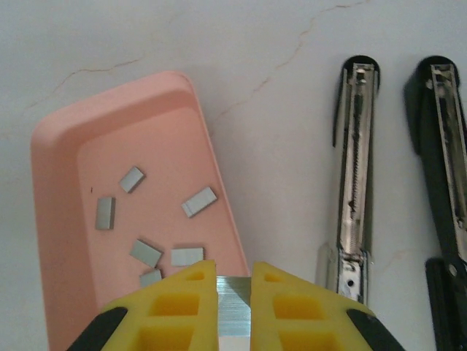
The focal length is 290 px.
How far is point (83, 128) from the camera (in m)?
0.236
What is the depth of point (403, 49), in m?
0.232
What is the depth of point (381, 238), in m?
0.199
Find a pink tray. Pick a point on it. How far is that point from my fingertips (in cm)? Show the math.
Where the fingertips would meet: at (236, 278), depth ~ 9.4 cm
Pink tray: at (144, 123), depth ~ 24.8 cm
Forward = object depth - fingertip depth = 24.8 - 9.4 = 15.4 cm
Right of the fingertips ~ -7.7 cm
Down from the fingertips ~ -7.8 cm
Total distance = sqrt(forward**2 + right**2 + down**2) = sqrt(15.4**2 + (-7.7)**2 + (-7.8)**2) = 18.9 cm
